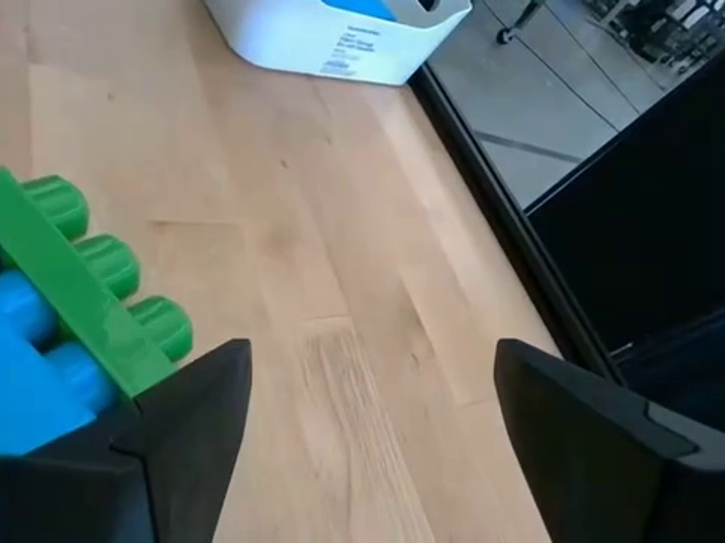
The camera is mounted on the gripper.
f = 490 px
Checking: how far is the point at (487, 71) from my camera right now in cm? 313.8 centimetres.
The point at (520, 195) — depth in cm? 240.2 centimetres.
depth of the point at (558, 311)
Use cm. 34.3 centimetres.
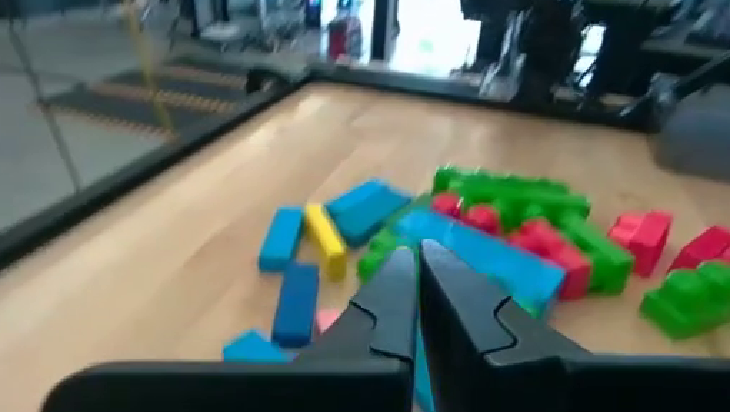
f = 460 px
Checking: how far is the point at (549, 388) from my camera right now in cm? 4.3 centimetres.
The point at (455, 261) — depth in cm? 9.4 centimetres.
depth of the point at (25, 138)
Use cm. 257.9 centimetres.
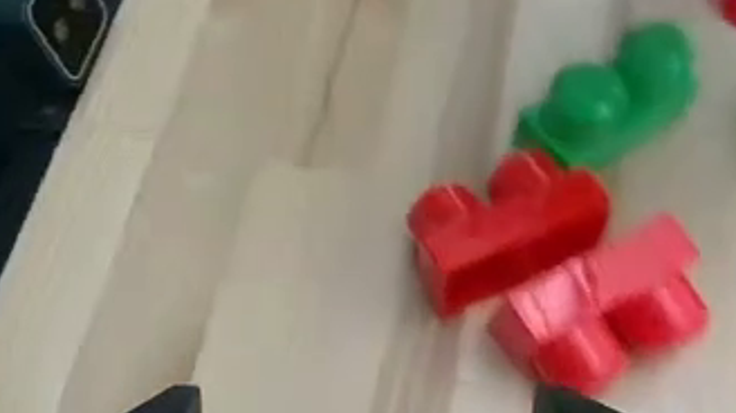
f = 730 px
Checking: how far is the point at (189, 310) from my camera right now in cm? 27.3 centimetres.
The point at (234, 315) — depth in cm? 27.1 centimetres.
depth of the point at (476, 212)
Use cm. 25.5 centimetres.
